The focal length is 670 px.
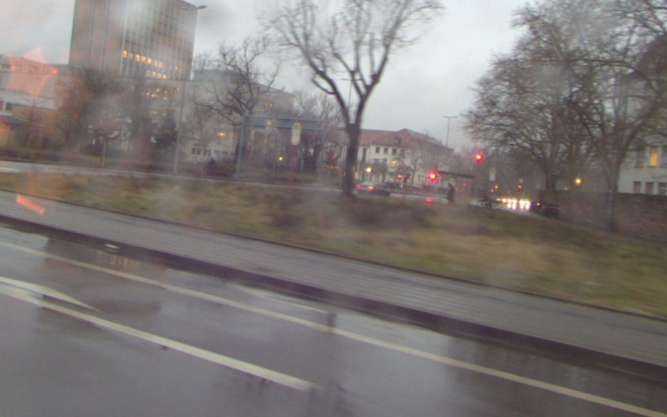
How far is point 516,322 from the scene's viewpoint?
8864 millimetres

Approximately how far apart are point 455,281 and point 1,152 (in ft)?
39.4

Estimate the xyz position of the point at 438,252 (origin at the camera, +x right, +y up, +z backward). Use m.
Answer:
(2.04, -0.82, -13.49)

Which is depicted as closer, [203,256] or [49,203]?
[203,256]

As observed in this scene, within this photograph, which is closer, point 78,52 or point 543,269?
point 543,269

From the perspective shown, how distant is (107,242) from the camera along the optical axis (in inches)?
441

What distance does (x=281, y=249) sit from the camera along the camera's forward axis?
40.9 ft

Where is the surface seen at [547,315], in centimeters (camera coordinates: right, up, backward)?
(289, -139, -952)

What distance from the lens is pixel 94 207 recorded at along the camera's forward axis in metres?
15.3

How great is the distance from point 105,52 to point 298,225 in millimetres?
7195

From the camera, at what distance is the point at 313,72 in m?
29.7

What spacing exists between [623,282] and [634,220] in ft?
96.6

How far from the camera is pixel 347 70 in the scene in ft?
101

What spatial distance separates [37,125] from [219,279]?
975cm

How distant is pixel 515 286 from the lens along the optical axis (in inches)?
443

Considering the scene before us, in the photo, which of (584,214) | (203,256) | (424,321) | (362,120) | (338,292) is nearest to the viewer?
(424,321)

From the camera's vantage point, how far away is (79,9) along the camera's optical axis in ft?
54.9

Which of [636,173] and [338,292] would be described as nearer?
[338,292]

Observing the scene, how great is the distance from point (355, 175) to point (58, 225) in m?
20.0

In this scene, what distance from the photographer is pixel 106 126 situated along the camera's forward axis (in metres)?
59.9

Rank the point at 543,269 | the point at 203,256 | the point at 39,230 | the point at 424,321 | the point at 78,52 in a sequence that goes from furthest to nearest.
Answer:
1. the point at 78,52
2. the point at 543,269
3. the point at 39,230
4. the point at 203,256
5. the point at 424,321

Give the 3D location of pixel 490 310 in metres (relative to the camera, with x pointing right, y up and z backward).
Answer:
(2.10, -1.33, -9.39)

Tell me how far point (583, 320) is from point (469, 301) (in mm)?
1509
